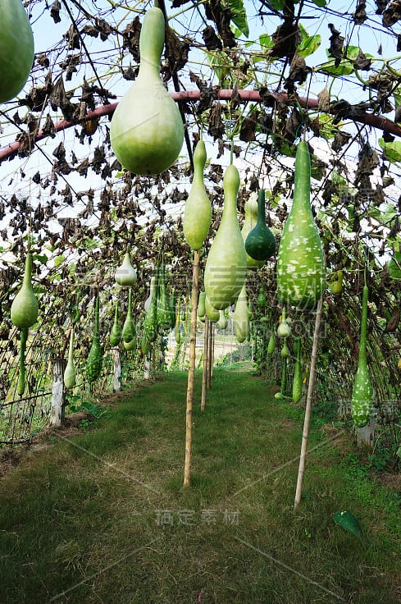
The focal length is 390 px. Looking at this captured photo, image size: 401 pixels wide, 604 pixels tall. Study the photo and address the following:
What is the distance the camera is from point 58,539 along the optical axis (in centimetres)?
351

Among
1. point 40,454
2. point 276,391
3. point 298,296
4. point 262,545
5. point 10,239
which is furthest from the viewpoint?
point 276,391

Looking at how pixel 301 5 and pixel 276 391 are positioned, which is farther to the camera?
pixel 276 391

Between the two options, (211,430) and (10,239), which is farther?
(211,430)

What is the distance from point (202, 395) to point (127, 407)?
1.60 meters

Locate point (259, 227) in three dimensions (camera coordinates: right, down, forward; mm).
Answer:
(246, -310, 1619)

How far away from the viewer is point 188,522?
381cm

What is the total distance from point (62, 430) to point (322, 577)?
15.8ft

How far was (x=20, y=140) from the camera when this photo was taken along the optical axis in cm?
217

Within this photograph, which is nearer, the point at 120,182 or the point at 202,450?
the point at 120,182

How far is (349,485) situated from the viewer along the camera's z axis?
4.76 m

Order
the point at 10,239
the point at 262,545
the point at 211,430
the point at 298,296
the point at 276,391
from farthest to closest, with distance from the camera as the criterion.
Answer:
1. the point at 276,391
2. the point at 211,430
3. the point at 10,239
4. the point at 262,545
5. the point at 298,296

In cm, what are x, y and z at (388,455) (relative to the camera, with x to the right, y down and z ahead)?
(264, 217, 548)

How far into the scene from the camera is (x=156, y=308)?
397 cm

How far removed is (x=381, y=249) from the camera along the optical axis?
12.2ft

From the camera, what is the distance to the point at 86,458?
17.6ft

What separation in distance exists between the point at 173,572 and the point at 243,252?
3060mm

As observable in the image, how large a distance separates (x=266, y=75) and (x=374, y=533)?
4079mm

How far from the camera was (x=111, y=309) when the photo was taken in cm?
913

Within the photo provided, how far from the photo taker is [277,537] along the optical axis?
3.62 metres

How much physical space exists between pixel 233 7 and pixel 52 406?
6446 mm

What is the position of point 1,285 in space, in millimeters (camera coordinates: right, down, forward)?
(-2253, -181, 4362)

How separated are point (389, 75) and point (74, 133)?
198 cm
